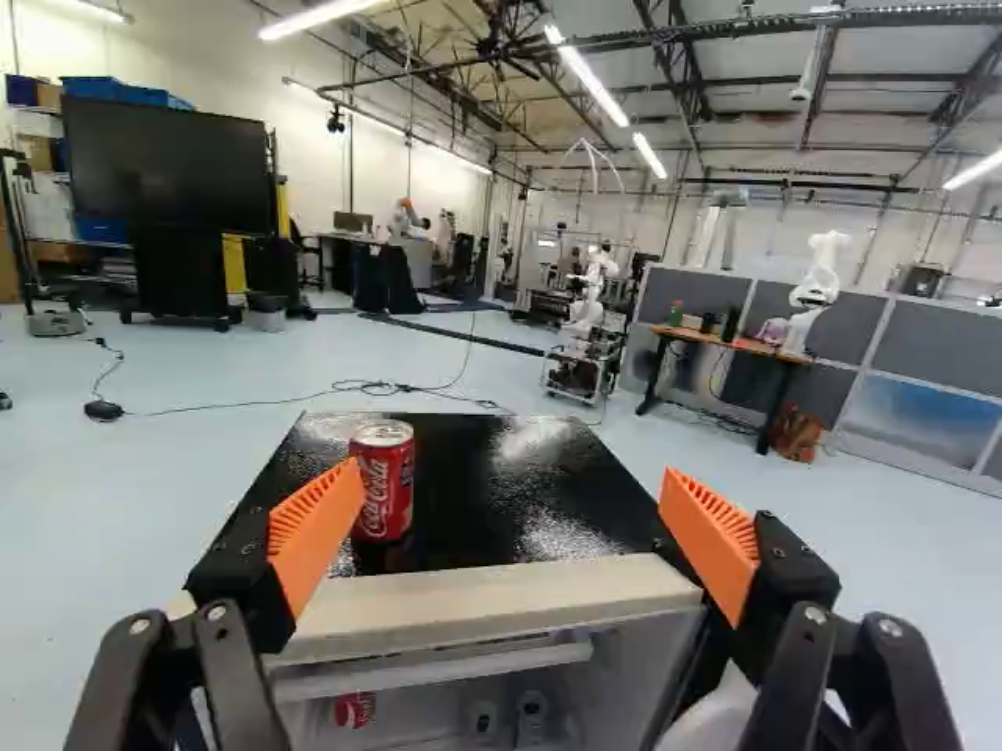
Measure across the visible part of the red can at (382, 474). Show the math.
True size ≈ 12.1 cm
Edge pixels: (382, 421), (382, 542)
Apparent size = 542 - 421 = 121 px
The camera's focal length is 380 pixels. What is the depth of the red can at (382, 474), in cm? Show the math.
Distance = focal length * true size / apparent size = 380 * 12.1 / 121 = 38.0 cm
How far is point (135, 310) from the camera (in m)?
3.598
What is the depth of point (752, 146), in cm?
710.8
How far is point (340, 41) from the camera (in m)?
5.572
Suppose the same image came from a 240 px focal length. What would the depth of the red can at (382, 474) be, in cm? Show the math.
Distance = focal length * true size / apparent size = 240 * 12.1 / 121 = 24.0 cm
